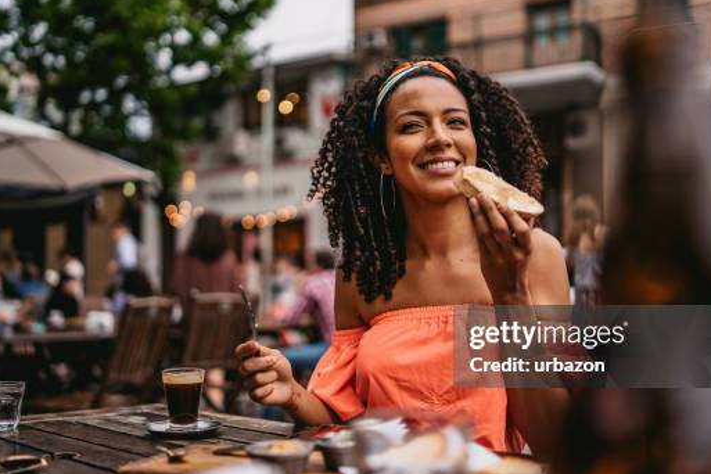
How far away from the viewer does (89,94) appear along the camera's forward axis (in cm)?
1302

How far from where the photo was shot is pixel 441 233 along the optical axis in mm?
1939

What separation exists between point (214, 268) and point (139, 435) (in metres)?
4.37

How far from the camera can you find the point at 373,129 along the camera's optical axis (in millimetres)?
2061

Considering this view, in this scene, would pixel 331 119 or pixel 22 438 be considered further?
pixel 331 119

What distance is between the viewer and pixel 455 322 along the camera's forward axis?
1.78 m

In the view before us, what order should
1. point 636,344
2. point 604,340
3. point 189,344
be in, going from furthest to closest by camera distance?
point 189,344 > point 604,340 > point 636,344

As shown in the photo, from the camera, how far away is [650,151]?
0.65 meters

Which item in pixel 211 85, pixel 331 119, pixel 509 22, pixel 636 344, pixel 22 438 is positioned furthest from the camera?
pixel 211 85

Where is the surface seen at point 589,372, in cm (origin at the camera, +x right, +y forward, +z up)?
(28, 88, -16)

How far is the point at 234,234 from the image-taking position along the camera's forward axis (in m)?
19.5

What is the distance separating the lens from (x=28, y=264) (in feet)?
37.1

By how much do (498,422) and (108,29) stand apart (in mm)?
12182

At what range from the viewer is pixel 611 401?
71cm

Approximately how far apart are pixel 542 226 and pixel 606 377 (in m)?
1.46

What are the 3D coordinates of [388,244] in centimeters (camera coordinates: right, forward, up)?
(9, 201, -2)

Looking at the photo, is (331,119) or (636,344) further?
(331,119)

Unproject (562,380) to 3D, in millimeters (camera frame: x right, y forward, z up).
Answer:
(327, 1144, -227)

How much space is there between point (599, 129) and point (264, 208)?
1847 centimetres

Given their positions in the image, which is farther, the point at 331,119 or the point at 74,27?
the point at 74,27

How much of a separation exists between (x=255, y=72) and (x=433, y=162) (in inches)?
616

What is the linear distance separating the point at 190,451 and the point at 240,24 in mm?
13267

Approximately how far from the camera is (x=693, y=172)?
64cm
